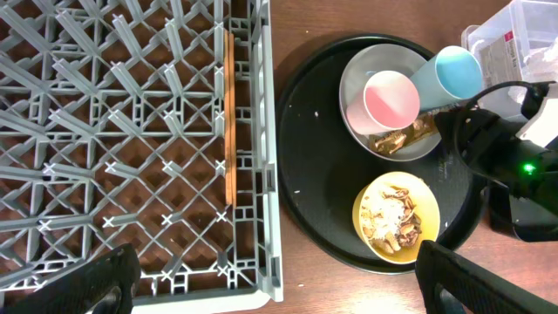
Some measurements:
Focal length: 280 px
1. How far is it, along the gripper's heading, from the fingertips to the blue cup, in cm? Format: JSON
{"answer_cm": 32.7}
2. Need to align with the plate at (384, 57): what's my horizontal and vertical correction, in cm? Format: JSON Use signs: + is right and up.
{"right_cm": 16.9, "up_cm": 1.8}
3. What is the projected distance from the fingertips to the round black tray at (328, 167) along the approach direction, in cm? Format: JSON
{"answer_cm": 29.7}
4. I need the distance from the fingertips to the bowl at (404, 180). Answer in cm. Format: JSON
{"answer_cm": 35.3}
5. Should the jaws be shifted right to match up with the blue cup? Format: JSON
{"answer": true}
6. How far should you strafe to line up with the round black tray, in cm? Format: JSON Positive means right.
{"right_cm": 7.1}
